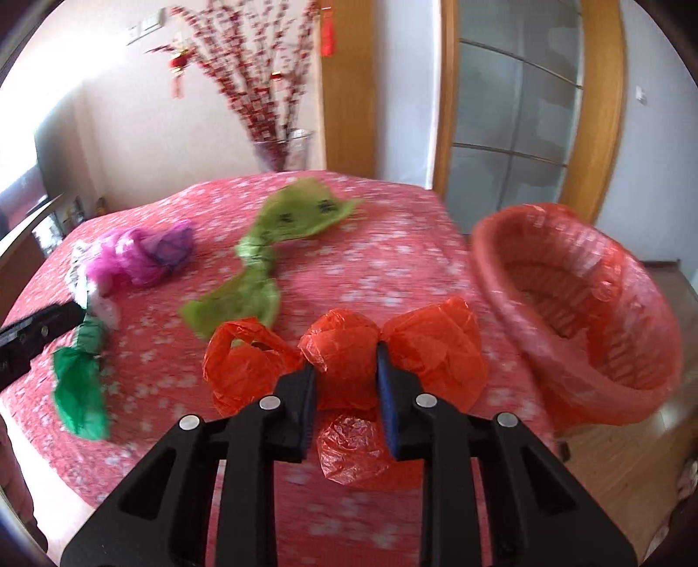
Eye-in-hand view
which is nearer, the point at (528, 167) or the point at (528, 246)
Answer in JSON.
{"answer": "point at (528, 246)"}

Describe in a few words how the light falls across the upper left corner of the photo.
Very bright and overexposed

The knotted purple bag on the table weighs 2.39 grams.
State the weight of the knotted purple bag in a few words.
2.39 grams

depth from camera for the orange bag at (340, 349)
Answer in m. Answer in JSON.
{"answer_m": 0.105}

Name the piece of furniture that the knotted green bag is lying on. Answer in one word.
Table

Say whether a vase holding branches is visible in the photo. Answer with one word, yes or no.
Yes

How far is the point at (203, 342) from where the picture was taken, in m? Answer in JSON.
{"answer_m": 0.159}

